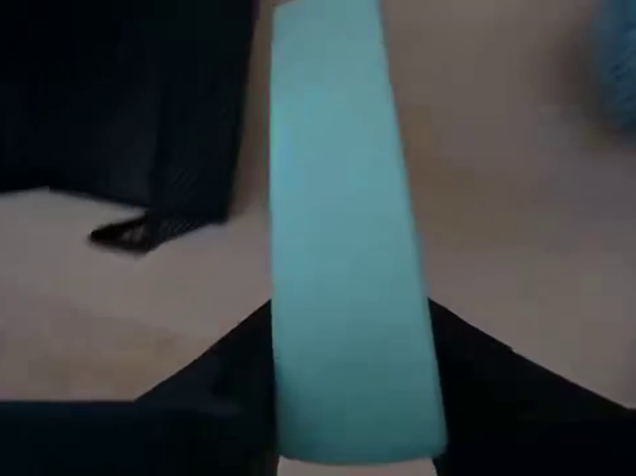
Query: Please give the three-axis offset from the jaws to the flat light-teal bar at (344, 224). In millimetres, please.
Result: Left 3mm, up 29mm, back 16mm.
